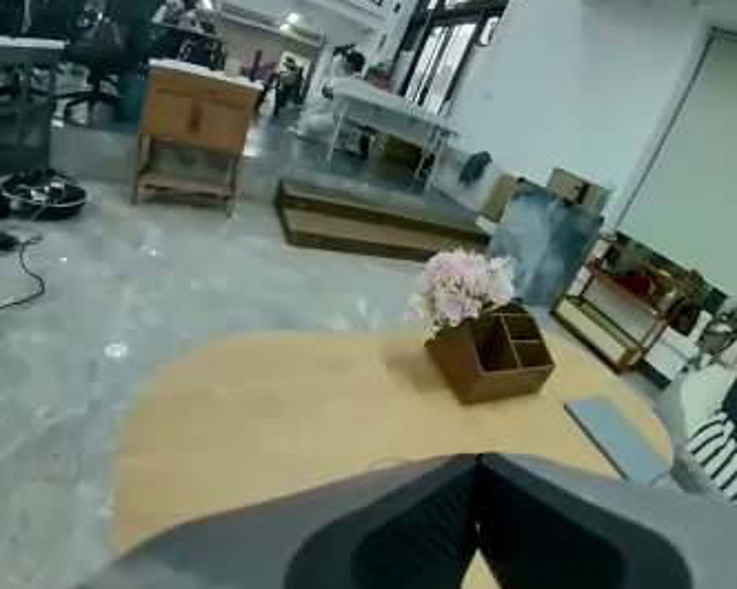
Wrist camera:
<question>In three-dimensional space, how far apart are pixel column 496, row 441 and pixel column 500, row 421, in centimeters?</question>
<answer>It's about 4.7 cm.</answer>
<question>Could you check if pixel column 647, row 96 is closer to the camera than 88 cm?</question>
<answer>No</answer>
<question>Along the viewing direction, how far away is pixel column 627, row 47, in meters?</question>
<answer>Somewhere near 1.622 m.</answer>
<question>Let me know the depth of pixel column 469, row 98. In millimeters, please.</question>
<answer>Looks like 3159 mm.</answer>
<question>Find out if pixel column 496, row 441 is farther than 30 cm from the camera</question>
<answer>Yes</answer>
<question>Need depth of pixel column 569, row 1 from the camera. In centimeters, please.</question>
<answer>Depth: 200.2 cm.</answer>
